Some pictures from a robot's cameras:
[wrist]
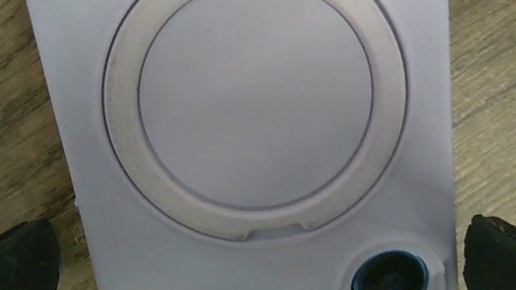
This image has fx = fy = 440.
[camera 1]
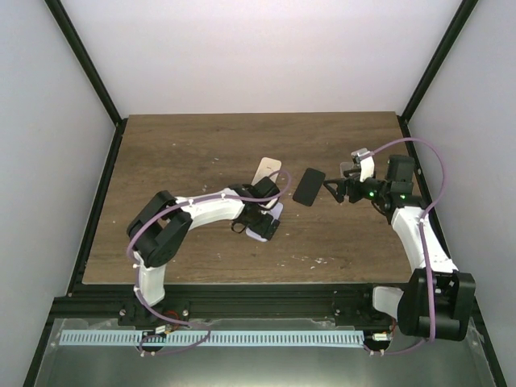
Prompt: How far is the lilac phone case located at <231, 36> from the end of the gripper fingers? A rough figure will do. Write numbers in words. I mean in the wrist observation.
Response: Five centimetres.

